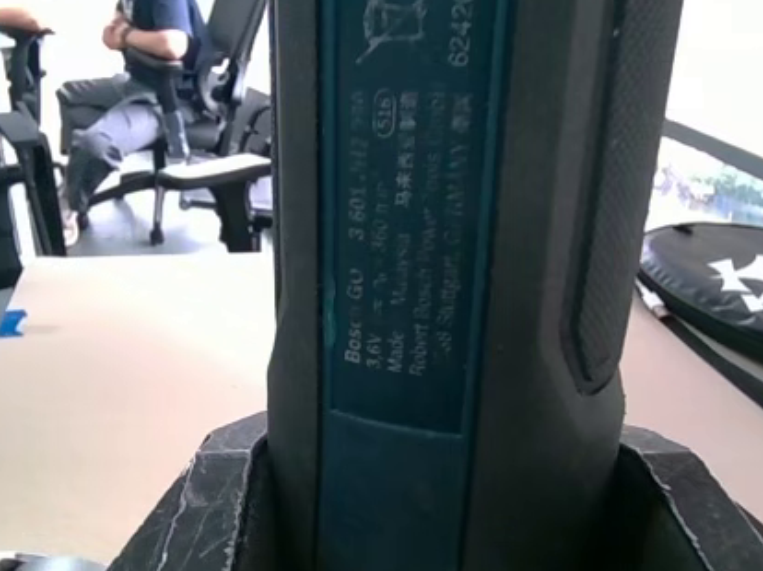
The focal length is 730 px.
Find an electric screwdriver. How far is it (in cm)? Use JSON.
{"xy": [470, 113], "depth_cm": 5.7}
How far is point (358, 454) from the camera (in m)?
0.068
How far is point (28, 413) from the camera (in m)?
0.448
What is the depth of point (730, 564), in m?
0.062
